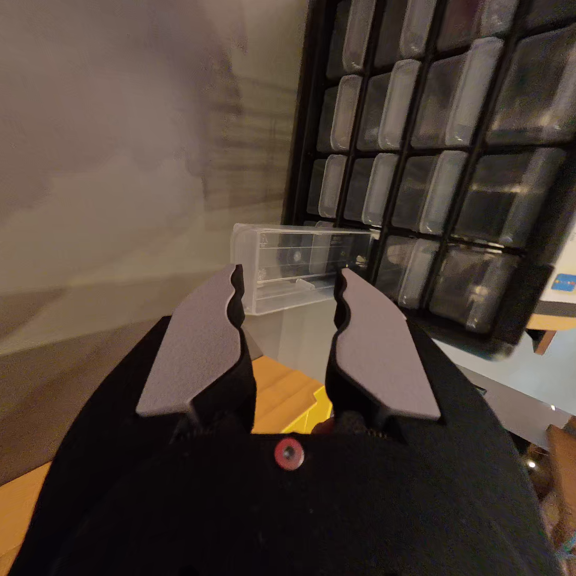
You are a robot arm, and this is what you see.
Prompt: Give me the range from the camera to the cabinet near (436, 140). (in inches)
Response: From the lens, the cabinet near (436, 140) is about 6.8 inches away.

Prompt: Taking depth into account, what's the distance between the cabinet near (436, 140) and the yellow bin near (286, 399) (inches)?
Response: The real-world distance between the cabinet near (436, 140) and the yellow bin near (286, 399) is approximately 9.9 inches.

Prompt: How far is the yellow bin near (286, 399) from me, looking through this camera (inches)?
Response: From the look of it, the yellow bin near (286, 399) is 9.5 inches from the camera.

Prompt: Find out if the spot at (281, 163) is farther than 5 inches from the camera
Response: Yep.

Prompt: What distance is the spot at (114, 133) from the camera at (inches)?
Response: The camera sees the spot at (114, 133) at a depth of 5.7 inches.

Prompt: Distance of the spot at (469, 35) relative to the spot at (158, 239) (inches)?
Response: The spot at (158, 239) and the spot at (469, 35) sit about 9.7 inches from each other.

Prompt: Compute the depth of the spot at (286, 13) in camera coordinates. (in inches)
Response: Looking through the camera, the spot at (286, 13) is about 8.0 inches away.

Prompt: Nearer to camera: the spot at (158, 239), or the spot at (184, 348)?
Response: For the spot at (158, 239) versus the spot at (184, 348), closer to the camera is the spot at (184, 348).

